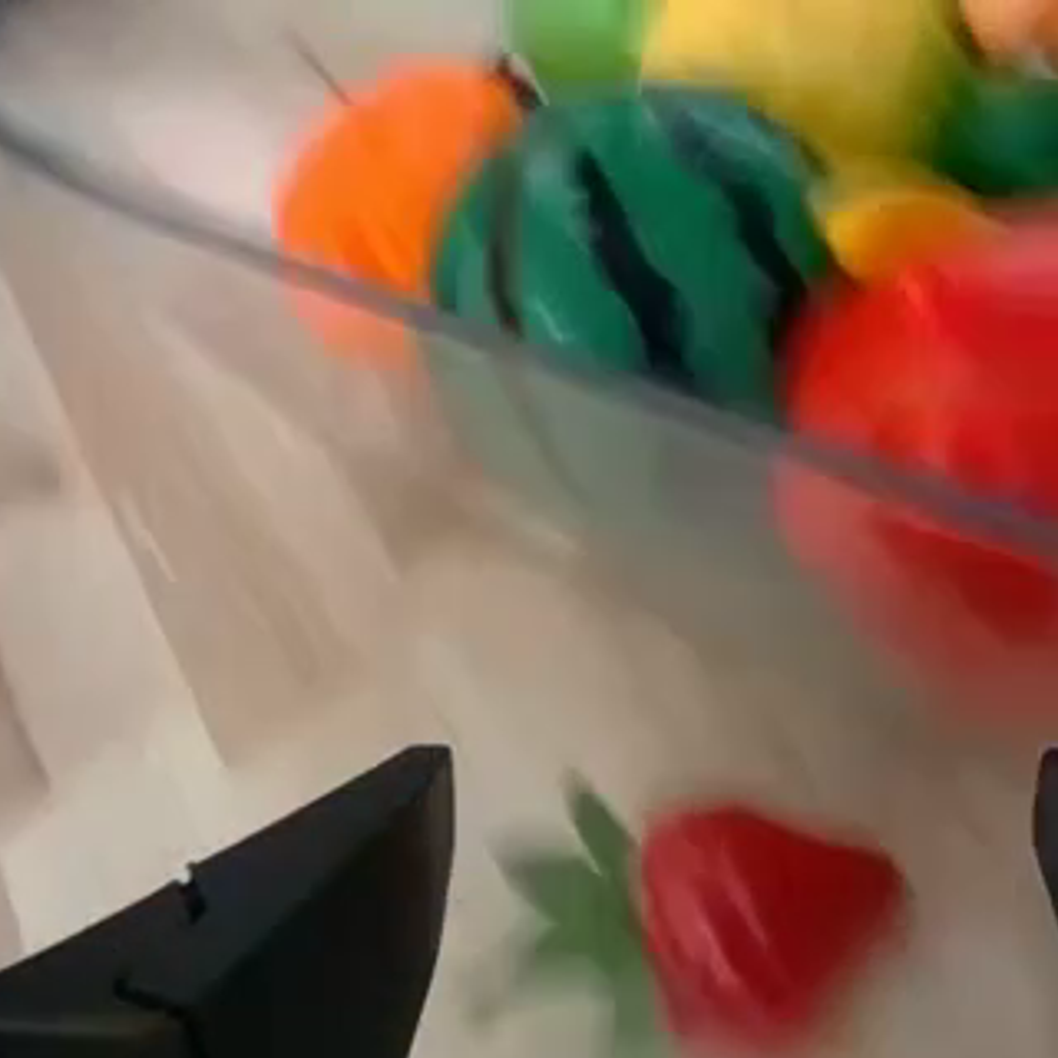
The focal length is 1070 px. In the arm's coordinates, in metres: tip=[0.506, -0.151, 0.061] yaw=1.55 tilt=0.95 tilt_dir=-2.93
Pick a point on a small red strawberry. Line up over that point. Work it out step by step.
Small red strawberry: at (725, 920)
Spot straight below the gripper: (804, 878)
Error right in the image ≈ -0.008 m
Error up in the image ≈ -0.006 m
Image right, in the arm's axes = (cos(yaw), sin(yaw)) = (cos(1.55), sin(1.55)) = (0.021, 1.000)
Image up, in the arm's axes = (-sin(yaw), cos(yaw)) = (-1.000, 0.021)
Move = error right · image right + error up · image up = -0.008 · (0.021, 1.000) + (-0.006) · (-1.000, 0.021) = (0.006, -0.008) m
Target = tip + move = (0.506, -0.151) + (0.006, -0.008) = (0.512, -0.159) m
Length of the move = √(0.006² + (-0.008)²) = 0.010 m
Lined up already (within 0.02 m)? 0.010 < 0.02, so yes
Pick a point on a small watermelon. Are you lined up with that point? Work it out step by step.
Small watermelon: at (629, 249)
Spot straight below the gripper: (804, 878)
Error right in the image ≈ -0.005 m
Error up in the image ≈ 0.061 m
Image right, in the arm's axes = (cos(yaw), sin(yaw)) = (cos(1.55), sin(1.55)) = (0.021, 1.000)
Image up, in the arm's axes = (-sin(yaw), cos(yaw)) = (-1.000, 0.021)
Move = error right · image right + error up · image up = -0.005 · (0.021, 1.000) + 0.061 · (-1.000, 0.021) = (-0.061, -0.004) m
Target = tip + move = (0.506, -0.151) + (-0.061, -0.004) = (0.445, -0.155) m
Length of the move = √((-0.061)² + (-0.004)²) = 0.061 m
Lined up (within 0.02 m)? 0.061 ≥ 0.02, so no
